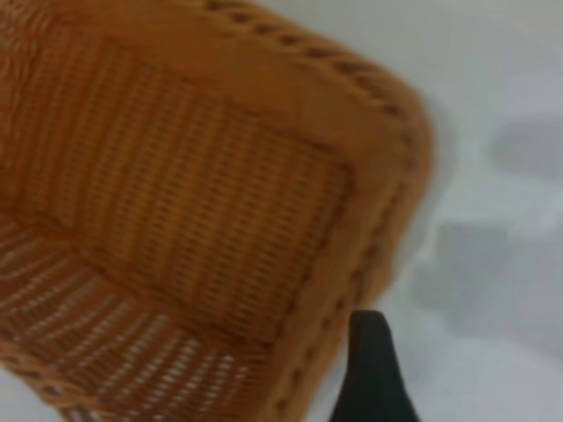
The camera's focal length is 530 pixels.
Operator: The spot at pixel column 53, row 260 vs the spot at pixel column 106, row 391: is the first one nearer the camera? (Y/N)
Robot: N
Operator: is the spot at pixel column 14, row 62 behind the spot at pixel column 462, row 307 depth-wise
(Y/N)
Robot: Y
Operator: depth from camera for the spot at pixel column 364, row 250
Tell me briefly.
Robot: The spot at pixel column 364, row 250 sits about 0.197 m away.
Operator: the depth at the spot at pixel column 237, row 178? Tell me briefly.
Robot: Around 0.307 m.
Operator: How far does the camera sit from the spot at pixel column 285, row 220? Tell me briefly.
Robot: I'd say 0.300 m.
